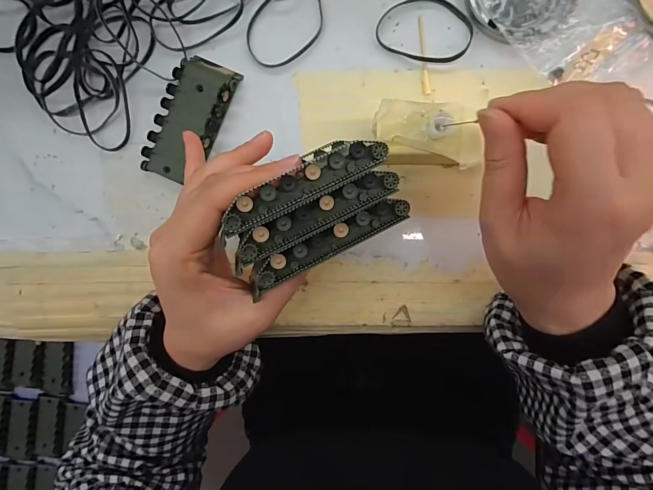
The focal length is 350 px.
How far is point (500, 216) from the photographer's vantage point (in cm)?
17.7

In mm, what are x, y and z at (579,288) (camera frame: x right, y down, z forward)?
(125, 22, 173)

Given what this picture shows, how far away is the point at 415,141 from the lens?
23.3 centimetres

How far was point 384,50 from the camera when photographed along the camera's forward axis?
0.874 feet

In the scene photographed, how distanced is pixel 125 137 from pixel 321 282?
0.194 m

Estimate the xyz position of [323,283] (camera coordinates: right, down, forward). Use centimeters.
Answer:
(-0.2, 3.0, 27.2)

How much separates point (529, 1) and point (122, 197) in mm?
344

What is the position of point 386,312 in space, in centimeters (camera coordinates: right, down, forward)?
(4.6, 5.2, 26.9)

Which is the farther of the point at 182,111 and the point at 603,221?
the point at 182,111

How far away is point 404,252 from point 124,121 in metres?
0.243

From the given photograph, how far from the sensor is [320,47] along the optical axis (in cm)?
27.0

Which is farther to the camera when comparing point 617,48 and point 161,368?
point 617,48

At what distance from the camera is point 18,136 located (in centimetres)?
28.6

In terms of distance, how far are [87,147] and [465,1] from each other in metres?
0.311

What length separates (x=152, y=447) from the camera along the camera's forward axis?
261 mm

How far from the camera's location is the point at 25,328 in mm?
289

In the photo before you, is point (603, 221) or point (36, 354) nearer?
point (603, 221)

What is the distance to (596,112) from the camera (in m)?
0.139

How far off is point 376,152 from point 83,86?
9.82 inches

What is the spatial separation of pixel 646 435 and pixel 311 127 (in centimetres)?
30.6

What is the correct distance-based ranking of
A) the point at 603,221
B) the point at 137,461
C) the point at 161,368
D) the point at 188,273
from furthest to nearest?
the point at 137,461
the point at 161,368
the point at 188,273
the point at 603,221

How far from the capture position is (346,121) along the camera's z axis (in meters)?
0.269

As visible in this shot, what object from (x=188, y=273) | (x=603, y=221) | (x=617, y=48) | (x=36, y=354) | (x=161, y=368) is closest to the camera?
(x=603, y=221)
